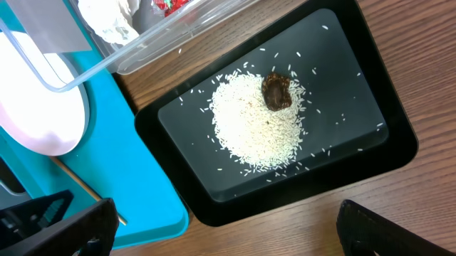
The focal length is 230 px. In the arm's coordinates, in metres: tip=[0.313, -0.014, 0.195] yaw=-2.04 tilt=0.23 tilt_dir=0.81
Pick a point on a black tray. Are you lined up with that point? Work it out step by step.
Black tray: at (322, 30)
Spot straight below the gripper: (263, 99)
Offset right in the image ~ 0.056 m
Offset up in the image ~ 0.077 m
Image right, in the arm's axes = (cos(yaw), sin(yaw)) = (cos(-2.04), sin(-2.04)) = (-0.452, -0.892)
Image up, in the arm's axes = (-sin(yaw), cos(yaw)) = (0.892, -0.452)
Move = offset right * image right + offset up * image up = 0.056 * (-0.452, -0.892) + 0.077 * (0.892, -0.452) = (0.043, -0.085) m
Goal = tip + move = (0.313, -0.014) + (0.043, -0.085) = (0.356, -0.099) m
Length of the move = sqrt(0.043**2 + (-0.085)**2) = 0.095 m
Lined up (within 0.02 m)? 0.095 >= 0.02, so no
